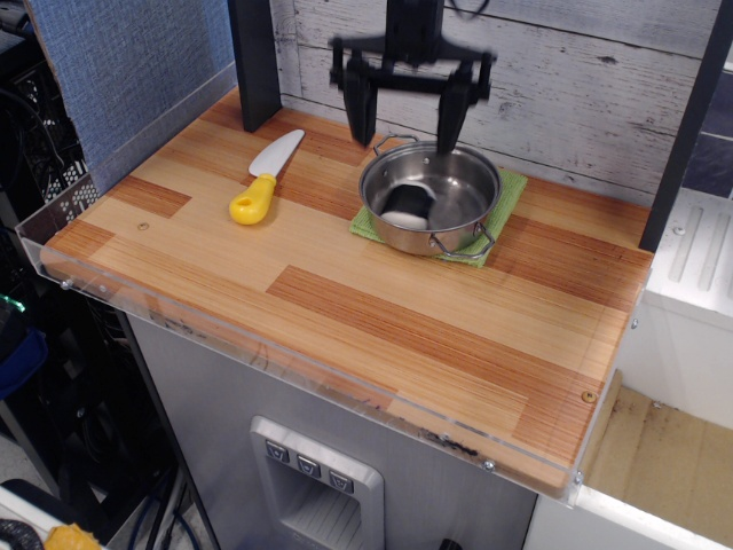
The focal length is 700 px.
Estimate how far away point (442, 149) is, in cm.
44.6
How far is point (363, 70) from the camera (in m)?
0.43
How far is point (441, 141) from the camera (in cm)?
44.3
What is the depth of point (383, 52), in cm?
41.6
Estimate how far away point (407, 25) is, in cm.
40.1
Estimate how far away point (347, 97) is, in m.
0.44
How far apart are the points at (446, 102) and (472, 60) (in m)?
0.03
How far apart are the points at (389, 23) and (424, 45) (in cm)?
2.3
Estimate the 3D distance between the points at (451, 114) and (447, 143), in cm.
2.2
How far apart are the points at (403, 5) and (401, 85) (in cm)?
5.2
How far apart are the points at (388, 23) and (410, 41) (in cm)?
1.6
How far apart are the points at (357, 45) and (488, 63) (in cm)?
7.9
